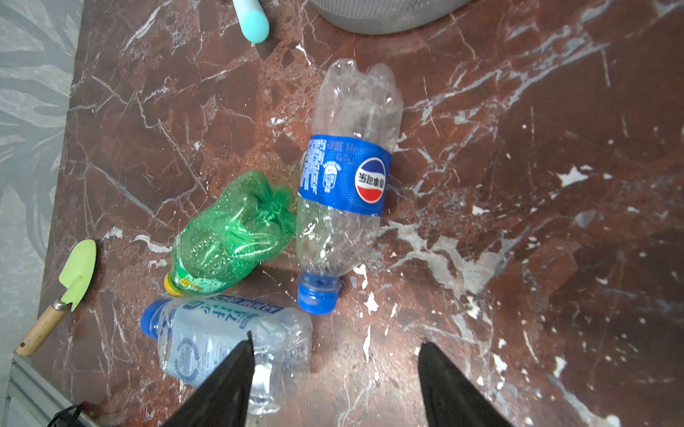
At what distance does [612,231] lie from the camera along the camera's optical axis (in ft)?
0.42

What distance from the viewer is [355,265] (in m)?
0.17

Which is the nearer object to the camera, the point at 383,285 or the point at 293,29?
the point at 383,285

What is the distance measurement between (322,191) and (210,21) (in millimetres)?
281

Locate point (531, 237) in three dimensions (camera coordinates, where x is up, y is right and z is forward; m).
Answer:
(-0.012, 0.118, 0.143)

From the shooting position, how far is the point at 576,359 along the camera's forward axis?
13.0 centimetres

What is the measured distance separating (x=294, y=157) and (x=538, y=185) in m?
0.18

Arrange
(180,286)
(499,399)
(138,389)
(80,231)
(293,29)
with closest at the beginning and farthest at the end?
(499,399)
(180,286)
(293,29)
(138,389)
(80,231)

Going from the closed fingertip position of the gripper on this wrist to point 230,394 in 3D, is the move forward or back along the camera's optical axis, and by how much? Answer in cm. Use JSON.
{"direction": "back", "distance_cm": 2.1}

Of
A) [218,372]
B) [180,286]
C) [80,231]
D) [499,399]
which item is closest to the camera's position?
[218,372]

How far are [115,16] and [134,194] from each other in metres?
0.30

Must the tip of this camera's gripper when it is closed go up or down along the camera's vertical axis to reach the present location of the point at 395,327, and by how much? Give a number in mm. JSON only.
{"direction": "down", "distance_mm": 24}

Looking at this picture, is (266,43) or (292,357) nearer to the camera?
(292,357)

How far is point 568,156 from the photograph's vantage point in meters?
0.14

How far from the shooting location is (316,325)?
196 millimetres

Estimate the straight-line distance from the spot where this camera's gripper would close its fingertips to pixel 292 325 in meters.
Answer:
0.08

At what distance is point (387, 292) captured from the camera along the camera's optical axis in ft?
0.57

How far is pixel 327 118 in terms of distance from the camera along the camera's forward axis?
15.3cm

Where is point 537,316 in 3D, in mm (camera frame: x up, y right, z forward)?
(-54, 118, 139)

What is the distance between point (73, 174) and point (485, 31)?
59.7 cm

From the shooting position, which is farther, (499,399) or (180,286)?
(180,286)

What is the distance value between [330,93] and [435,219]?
10.5 cm

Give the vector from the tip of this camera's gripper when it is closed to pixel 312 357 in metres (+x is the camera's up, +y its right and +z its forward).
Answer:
(-0.057, -0.016, 0.101)

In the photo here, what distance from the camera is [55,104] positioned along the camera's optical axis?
0.47 meters

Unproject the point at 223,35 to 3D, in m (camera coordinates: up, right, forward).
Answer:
(0.193, -0.125, 0.275)

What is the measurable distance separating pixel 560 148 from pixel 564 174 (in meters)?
0.01

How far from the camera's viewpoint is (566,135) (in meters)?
0.14
